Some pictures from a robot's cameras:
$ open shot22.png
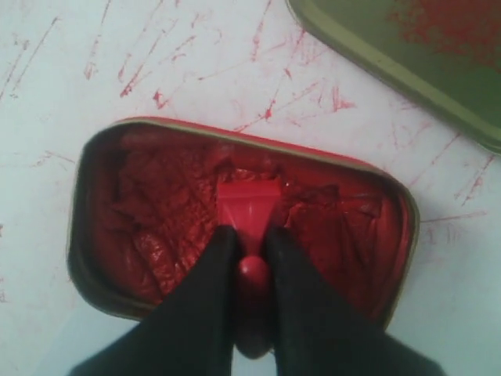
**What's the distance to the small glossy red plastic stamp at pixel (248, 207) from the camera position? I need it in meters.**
0.116 m

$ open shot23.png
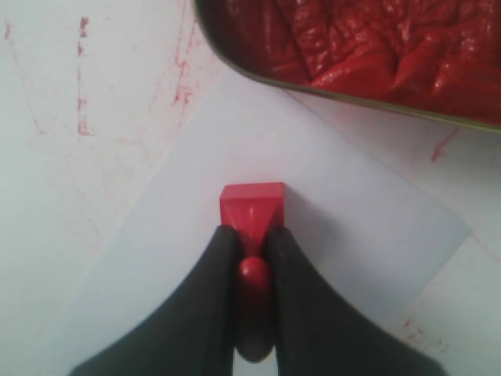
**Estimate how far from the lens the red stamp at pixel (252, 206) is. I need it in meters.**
0.116 m

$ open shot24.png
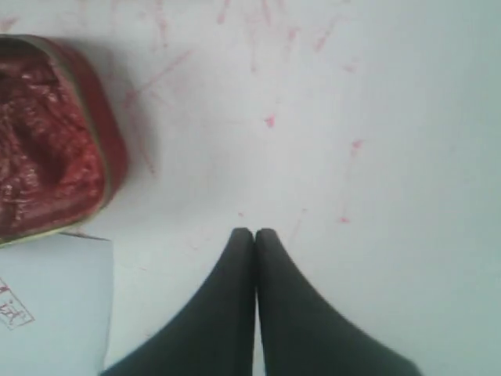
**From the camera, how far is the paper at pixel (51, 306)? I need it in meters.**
0.215 m

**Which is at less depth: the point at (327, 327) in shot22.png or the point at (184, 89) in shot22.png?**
the point at (327, 327) in shot22.png

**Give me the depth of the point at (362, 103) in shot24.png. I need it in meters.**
0.169 m

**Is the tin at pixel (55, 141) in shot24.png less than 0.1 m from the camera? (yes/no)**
no

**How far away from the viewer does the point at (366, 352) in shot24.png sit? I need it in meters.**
0.063 m

